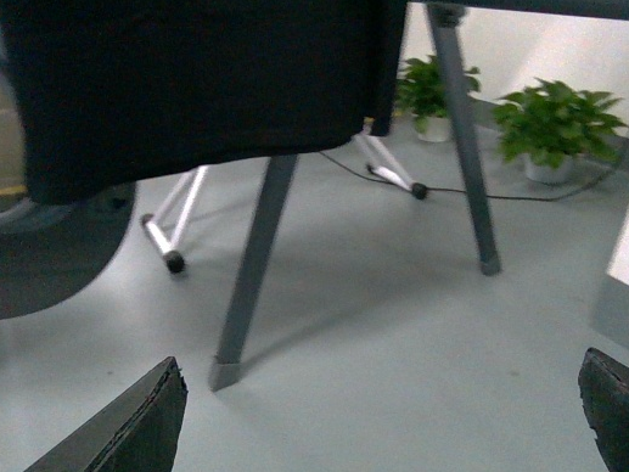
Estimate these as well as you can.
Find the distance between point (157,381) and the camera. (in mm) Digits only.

89

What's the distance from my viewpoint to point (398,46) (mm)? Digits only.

549

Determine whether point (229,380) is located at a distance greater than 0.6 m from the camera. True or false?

True

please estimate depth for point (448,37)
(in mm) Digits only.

829

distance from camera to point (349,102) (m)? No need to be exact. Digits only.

0.55

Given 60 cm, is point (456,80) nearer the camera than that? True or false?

False

